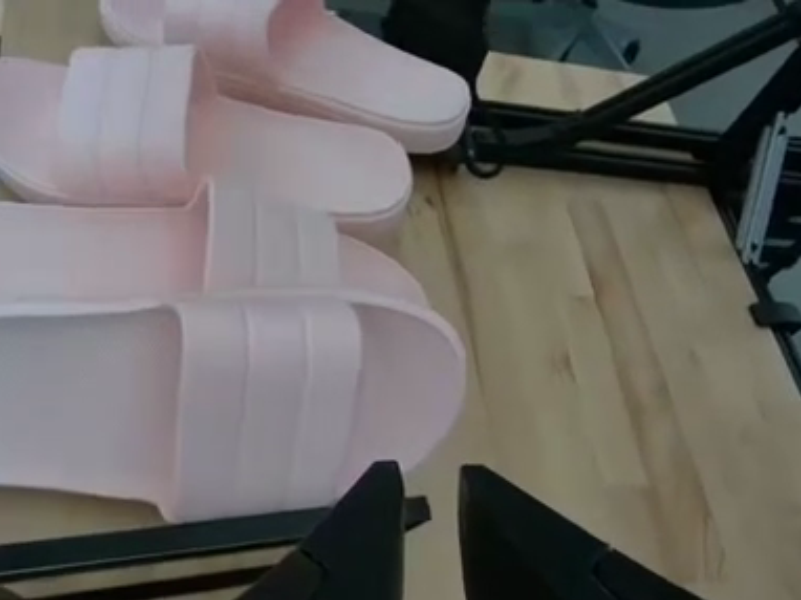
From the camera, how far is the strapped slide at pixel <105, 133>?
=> 0.363 meters.
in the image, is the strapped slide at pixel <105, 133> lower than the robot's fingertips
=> No.
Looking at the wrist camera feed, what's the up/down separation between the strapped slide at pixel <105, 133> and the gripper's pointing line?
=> Up 0.058 meters.
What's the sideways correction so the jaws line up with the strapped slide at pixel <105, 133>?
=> Left 0.153 meters.
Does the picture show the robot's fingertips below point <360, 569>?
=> No.
